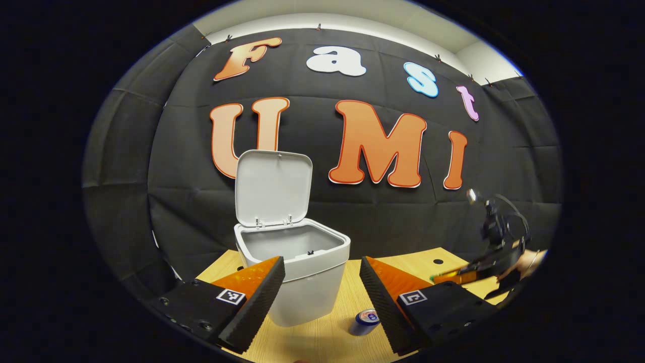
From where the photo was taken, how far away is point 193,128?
1.505 feet

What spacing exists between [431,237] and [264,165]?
82.9 cm

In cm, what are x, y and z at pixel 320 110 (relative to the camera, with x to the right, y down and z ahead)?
(-0.5, -27.6, 48.2)

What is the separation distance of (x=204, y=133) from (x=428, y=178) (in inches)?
36.41

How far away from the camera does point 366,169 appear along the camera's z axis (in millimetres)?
521

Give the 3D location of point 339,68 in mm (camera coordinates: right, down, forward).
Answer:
(67, -508, 470)

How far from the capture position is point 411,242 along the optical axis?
626mm

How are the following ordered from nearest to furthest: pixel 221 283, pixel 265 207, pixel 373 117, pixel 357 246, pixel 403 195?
pixel 221 283 < pixel 265 207 < pixel 373 117 < pixel 403 195 < pixel 357 246

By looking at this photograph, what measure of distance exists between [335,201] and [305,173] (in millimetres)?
173

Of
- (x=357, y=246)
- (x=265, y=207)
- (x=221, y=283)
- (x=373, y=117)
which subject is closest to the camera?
(x=221, y=283)

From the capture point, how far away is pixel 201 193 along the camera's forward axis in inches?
19.59

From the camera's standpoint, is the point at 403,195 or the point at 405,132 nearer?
the point at 405,132

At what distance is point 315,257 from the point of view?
0.24 m

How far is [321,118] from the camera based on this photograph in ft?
1.59

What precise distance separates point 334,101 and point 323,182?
12.62 inches

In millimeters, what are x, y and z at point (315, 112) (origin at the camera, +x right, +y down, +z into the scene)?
(-22, -267, 482)

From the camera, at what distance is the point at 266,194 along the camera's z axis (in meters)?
0.38

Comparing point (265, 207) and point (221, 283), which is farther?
point (265, 207)

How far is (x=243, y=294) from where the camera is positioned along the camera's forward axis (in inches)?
2.65

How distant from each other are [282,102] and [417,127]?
1.645ft

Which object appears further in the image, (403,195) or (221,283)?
(403,195)

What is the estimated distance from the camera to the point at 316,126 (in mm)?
490

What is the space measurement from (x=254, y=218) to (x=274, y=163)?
16.6cm
